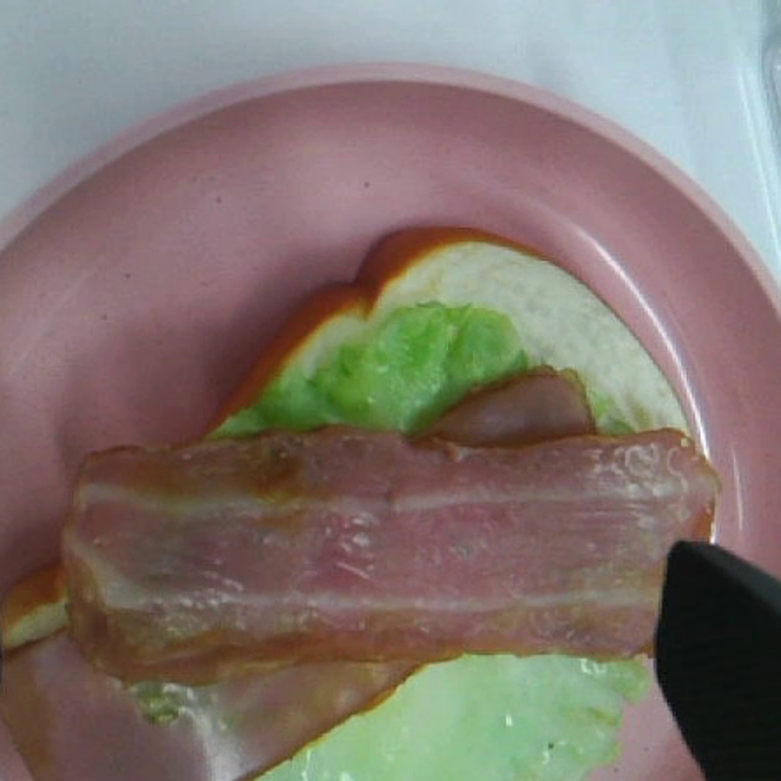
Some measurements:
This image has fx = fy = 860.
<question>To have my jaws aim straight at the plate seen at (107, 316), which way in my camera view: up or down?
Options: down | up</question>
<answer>up</answer>
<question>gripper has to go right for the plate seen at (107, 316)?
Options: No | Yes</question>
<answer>No</answer>
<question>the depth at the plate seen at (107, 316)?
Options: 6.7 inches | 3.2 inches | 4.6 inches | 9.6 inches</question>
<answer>6.7 inches</answer>
